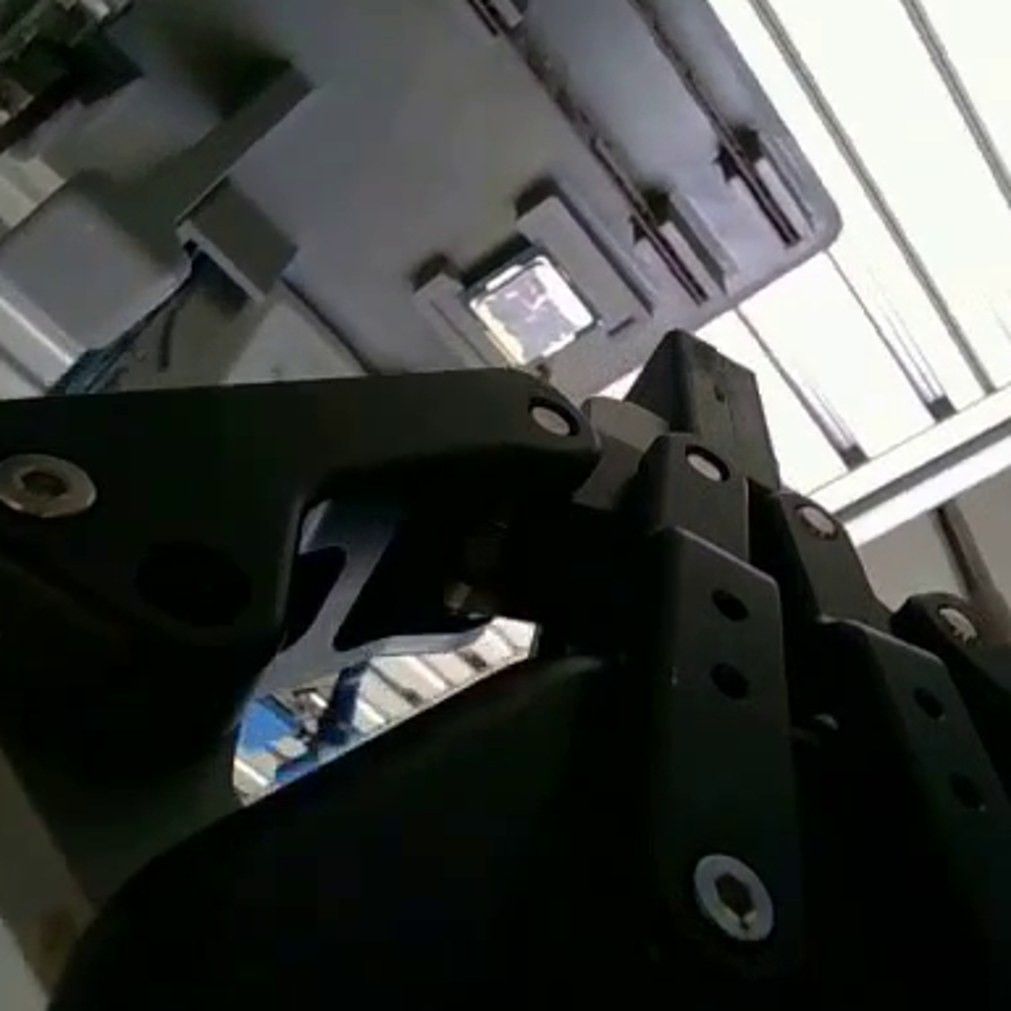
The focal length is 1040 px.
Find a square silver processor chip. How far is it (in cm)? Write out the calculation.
Pixel: (529, 305)
Endpoints: (501, 272), (561, 348)
Size in the image = sqrt((561 - 501)^2 + (348 - 272)^2) = 97 px
Physical size ≈ 3.4 cm
Distance = focal length * physical size / size in the image = 1040 * 3.4 / 97 = 36.5 cm
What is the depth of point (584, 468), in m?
0.11
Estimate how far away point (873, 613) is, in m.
0.11
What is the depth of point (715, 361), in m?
0.16
